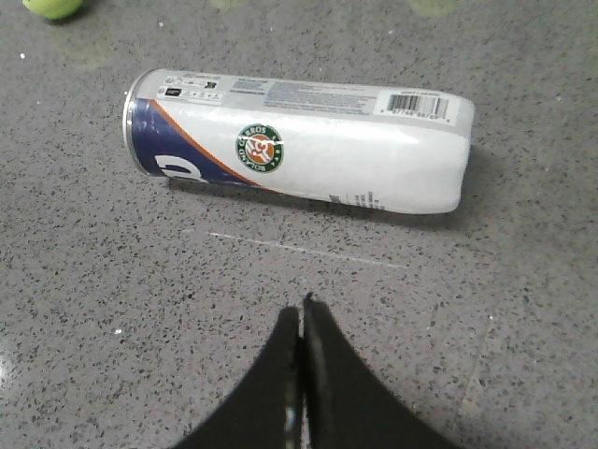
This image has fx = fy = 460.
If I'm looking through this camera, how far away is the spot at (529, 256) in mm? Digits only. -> 276
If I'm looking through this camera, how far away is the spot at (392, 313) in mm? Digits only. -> 266
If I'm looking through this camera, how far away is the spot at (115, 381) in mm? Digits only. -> 264
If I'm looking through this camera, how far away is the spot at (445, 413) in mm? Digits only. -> 233
